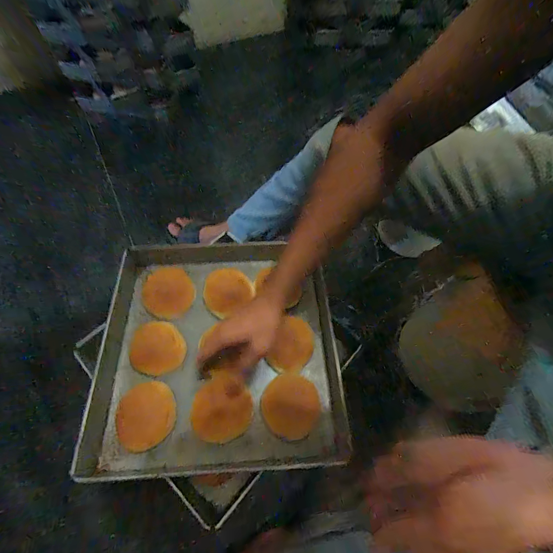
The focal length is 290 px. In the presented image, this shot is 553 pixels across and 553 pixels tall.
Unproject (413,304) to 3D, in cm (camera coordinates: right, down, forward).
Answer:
(27.0, 5.4, 56.8)

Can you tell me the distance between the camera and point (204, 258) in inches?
25.34

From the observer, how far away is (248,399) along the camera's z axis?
0.539 metres

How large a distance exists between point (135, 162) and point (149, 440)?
50.6cm

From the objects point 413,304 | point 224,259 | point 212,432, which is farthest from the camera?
point 224,259

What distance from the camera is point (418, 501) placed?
13.00 inches

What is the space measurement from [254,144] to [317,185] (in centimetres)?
15.9

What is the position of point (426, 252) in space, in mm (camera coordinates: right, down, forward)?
(281, -45, 542)

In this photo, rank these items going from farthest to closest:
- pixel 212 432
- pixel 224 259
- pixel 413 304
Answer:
pixel 224 259 → pixel 413 304 → pixel 212 432

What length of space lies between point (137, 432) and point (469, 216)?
67.5 centimetres

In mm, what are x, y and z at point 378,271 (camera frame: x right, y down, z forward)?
(203, -10, 577)

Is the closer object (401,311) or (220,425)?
(220,425)

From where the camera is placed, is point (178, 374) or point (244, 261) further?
point (244, 261)

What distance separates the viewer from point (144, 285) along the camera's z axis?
23.40 inches

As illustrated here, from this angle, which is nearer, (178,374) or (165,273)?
(178,374)

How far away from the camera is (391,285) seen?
57.7 cm

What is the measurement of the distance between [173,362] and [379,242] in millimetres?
461

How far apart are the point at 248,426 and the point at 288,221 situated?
16.48 inches

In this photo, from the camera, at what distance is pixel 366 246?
56.3 cm

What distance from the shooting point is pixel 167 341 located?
56.6 centimetres

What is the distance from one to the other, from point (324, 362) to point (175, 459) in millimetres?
315

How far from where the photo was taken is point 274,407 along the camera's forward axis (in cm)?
54.0

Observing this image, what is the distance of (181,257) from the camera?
626 mm
